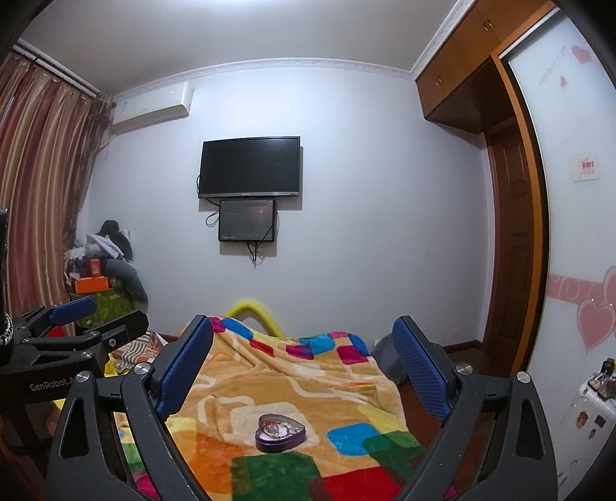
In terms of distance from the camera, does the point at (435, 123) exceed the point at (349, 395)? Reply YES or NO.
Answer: YES
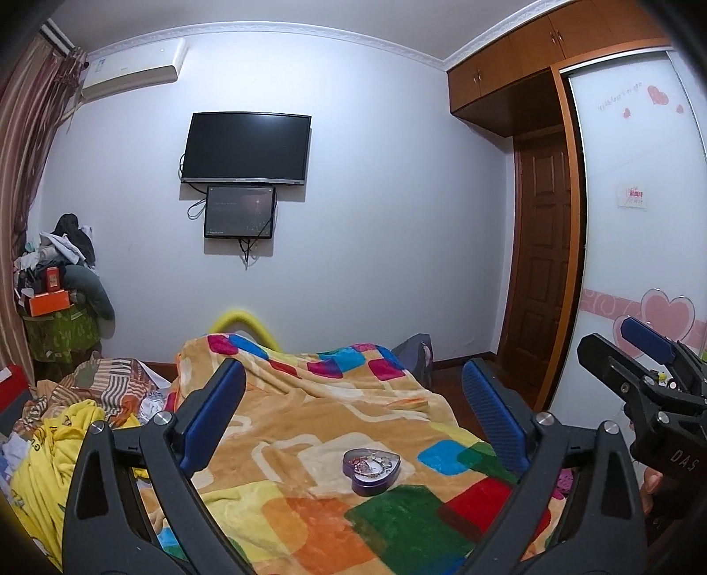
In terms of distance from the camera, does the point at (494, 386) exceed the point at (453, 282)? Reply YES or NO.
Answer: NO
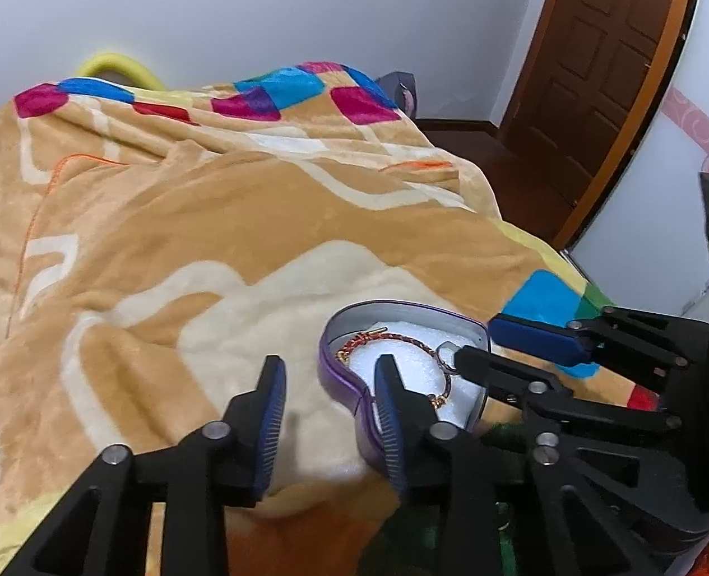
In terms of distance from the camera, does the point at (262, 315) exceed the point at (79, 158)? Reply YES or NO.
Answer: NO
